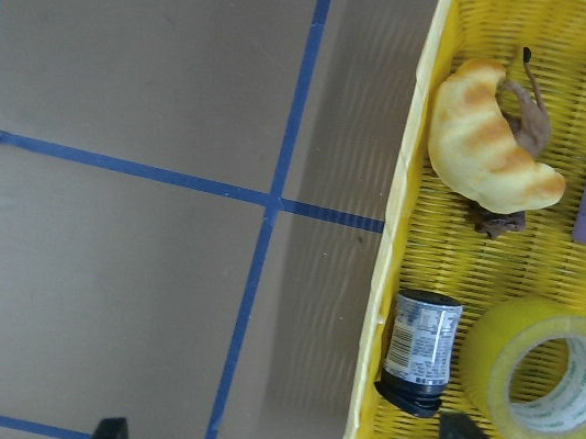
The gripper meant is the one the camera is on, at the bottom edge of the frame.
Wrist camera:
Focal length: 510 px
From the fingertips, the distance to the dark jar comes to 0.24m.
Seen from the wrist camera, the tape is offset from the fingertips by 0.17m to the right.
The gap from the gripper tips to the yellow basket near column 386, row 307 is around 0.23m.
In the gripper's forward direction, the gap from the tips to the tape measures 0.21m.
